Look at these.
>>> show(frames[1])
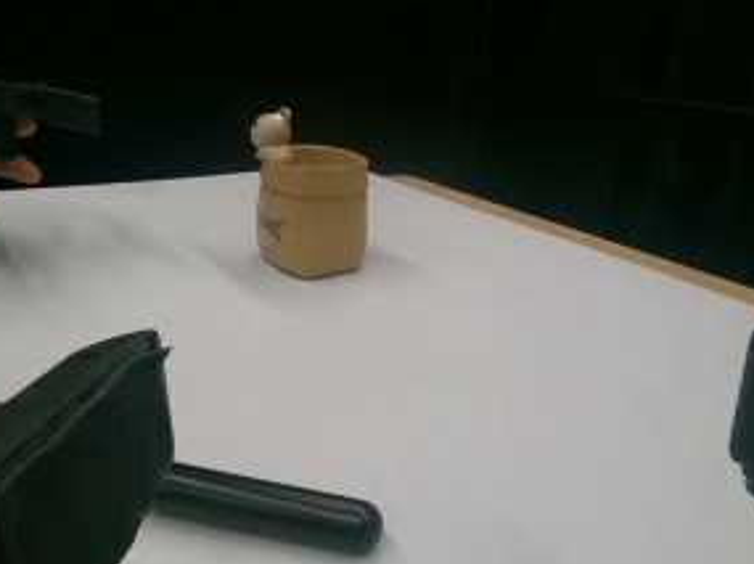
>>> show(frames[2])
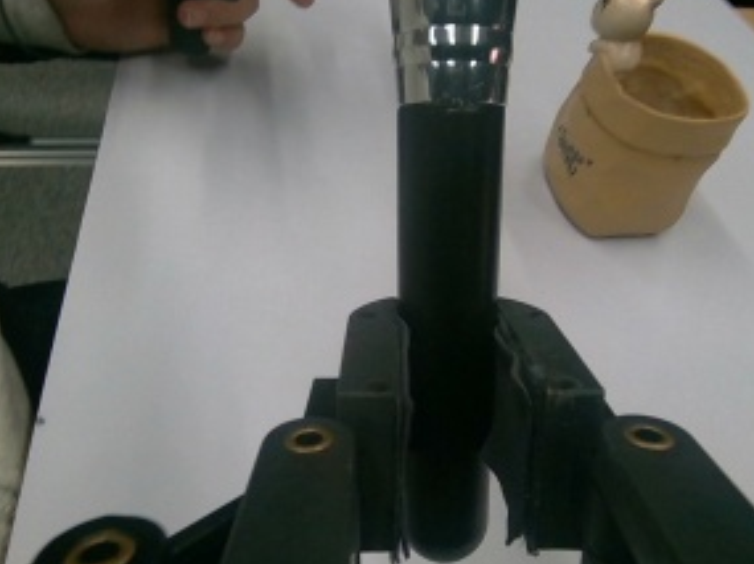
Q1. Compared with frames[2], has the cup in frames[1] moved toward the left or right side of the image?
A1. left

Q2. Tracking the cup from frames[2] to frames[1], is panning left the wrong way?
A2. no

